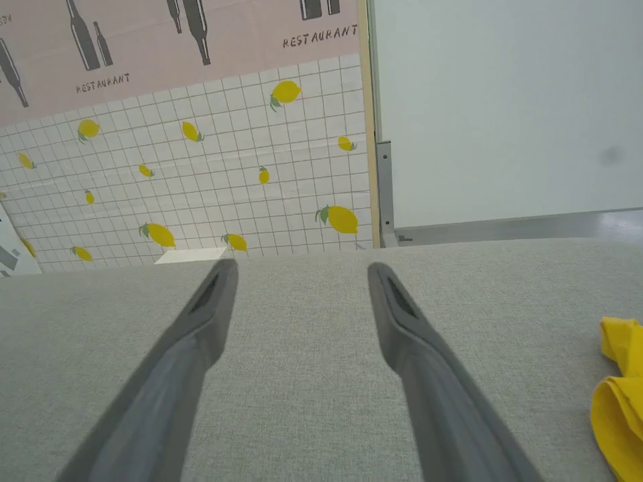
1. From this vantage point, how far off is the point at 633,325?
A) 5 inches
B) 3 inches
C) 8 inches
C)
2. From this vantage point, how far off is the point at 428,77?
A) 37 inches
B) 101 inches
C) 62 inches
D) 23 inches
A)
3. From this vantage point, how far off is the point at 132,112?
A) 21 inches
B) 34 inches
C) 55 inches
B)
4. From this vantage point, how far off is the point at 530,132?
A) 19 inches
B) 84 inches
C) 9 inches
D) 39 inches
D)
5. From this vantage point, how far off is the point at 315,372?
A) 10 inches
B) 17 inches
A)
6. From this vantage point, how far off is the point at 347,297?
A) 9 inches
B) 14 inches
C) 6 inches
B)
